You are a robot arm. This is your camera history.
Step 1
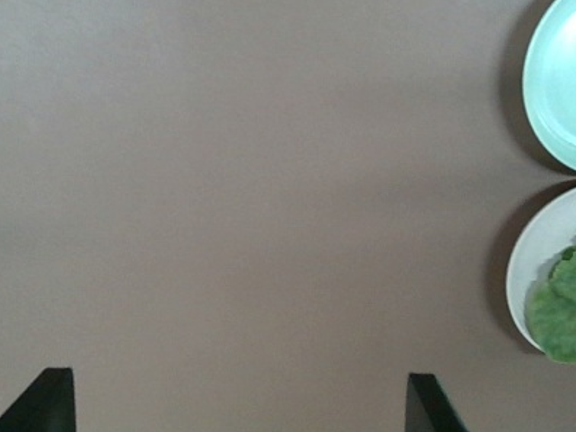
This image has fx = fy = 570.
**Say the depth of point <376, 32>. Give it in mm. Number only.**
512

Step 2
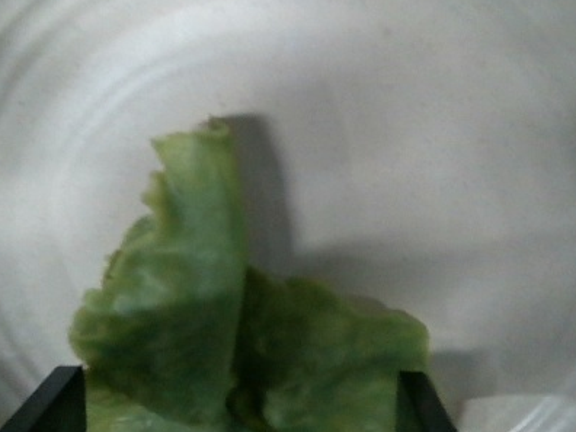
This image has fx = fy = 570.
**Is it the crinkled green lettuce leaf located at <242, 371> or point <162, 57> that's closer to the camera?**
point <162, 57>

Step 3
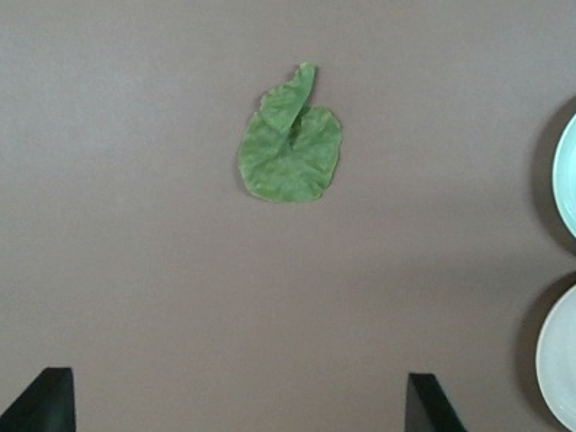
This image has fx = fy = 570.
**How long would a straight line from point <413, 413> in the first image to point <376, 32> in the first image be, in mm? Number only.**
430

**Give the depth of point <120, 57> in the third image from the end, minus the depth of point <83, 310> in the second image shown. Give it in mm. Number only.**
373

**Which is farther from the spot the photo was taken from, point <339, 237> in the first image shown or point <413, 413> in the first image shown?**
point <339, 237> in the first image shown

